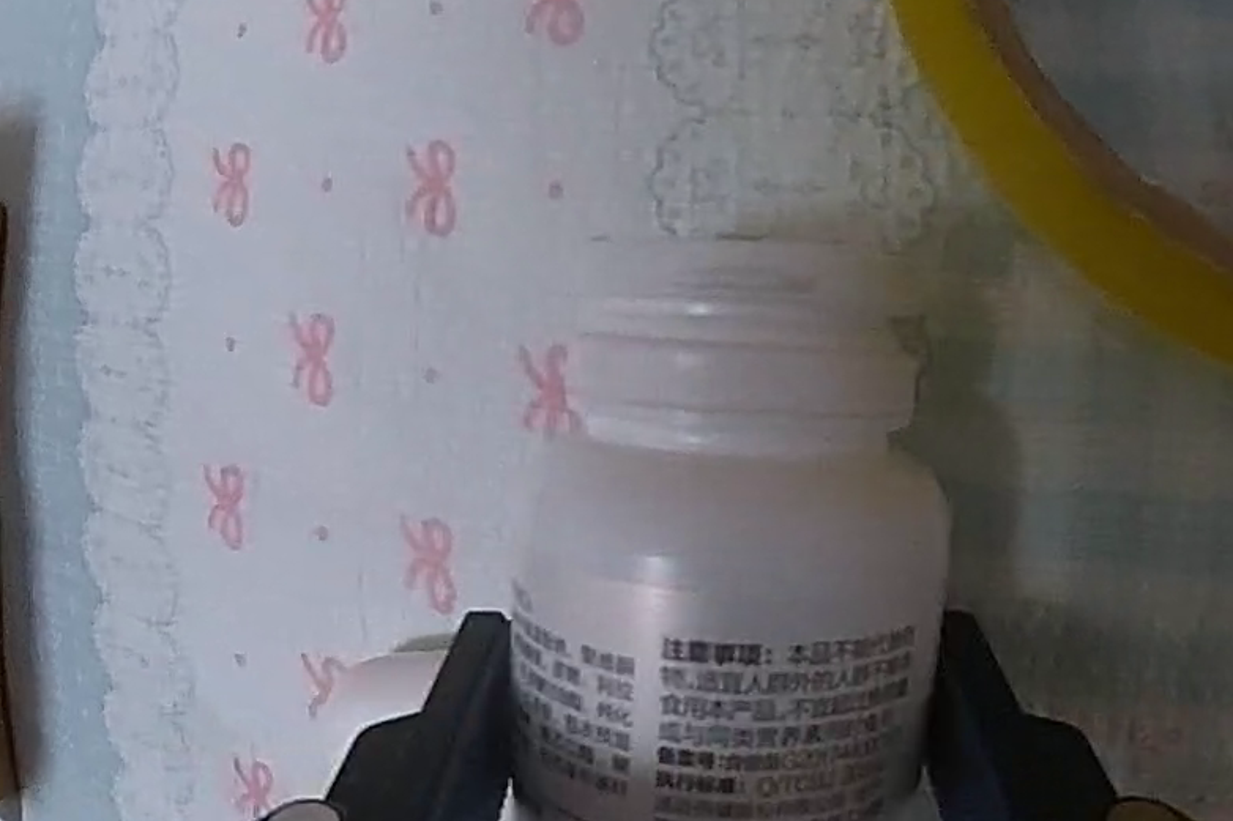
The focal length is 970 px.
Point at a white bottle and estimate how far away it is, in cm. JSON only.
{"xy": [730, 586], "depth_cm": 8.7}
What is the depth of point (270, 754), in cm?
16.3
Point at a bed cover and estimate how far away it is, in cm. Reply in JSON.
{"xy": [48, 40], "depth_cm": 18.7}
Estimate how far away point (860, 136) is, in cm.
12.1
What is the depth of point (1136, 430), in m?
0.109
